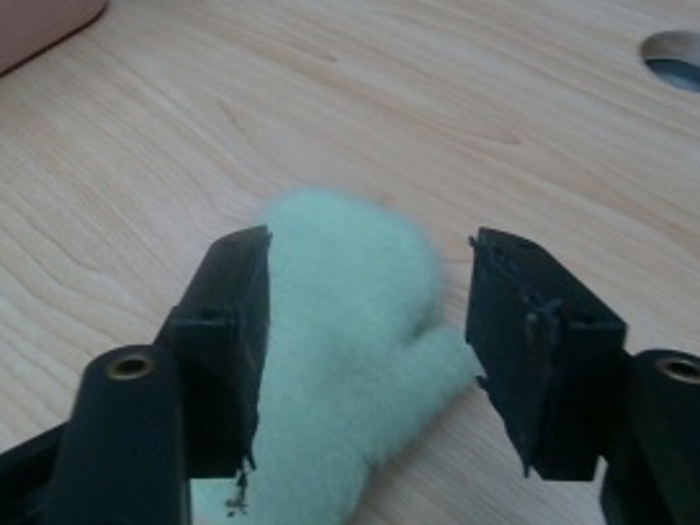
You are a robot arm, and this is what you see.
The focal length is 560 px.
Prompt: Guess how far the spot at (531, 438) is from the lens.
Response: 7.6 cm

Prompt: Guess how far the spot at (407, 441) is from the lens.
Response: 17.3 cm

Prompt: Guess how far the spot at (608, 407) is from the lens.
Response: 7.3 cm

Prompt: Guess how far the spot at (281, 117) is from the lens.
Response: 25.3 cm

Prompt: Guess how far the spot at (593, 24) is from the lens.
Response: 29.7 cm

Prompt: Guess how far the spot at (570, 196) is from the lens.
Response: 22.9 cm

